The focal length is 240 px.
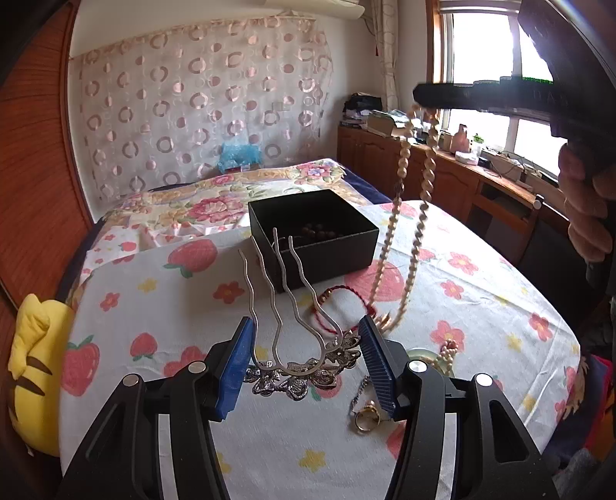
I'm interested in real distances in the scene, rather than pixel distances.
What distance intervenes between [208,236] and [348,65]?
2338 millimetres

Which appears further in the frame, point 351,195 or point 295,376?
point 351,195

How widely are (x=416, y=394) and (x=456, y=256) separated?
1.096 ft

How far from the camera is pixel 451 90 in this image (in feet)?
0.316

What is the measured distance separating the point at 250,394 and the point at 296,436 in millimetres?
52

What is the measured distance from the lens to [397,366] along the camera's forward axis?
0.076m

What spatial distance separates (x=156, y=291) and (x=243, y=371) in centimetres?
23.0

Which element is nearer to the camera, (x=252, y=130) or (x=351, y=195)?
(x=351, y=195)

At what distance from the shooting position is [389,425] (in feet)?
0.486

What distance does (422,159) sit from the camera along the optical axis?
4.382 ft

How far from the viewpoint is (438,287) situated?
27.1 centimetres

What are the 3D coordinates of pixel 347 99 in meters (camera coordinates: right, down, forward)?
(0.387, -1.587, 1.908)

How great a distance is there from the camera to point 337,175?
1.336m

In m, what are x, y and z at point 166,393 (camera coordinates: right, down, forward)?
(-0.048, 0.046, 0.061)

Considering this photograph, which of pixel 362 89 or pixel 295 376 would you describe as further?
pixel 362 89

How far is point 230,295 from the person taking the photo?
0.256 metres

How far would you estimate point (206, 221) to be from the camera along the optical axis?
3.066 ft
